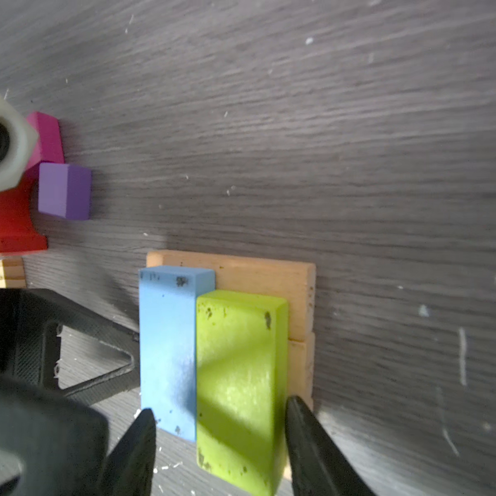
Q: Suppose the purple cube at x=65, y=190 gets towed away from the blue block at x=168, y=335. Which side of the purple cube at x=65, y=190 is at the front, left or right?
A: left
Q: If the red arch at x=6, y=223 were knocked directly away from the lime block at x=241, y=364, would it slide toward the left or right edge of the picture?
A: left
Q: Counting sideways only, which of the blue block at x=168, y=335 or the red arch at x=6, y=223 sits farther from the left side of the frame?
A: the blue block
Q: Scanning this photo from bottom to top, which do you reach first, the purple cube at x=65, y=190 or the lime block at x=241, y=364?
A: the lime block
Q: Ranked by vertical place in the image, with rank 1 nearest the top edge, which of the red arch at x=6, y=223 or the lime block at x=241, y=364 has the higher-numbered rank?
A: the lime block
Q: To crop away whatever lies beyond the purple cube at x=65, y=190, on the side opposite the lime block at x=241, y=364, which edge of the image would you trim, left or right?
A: left
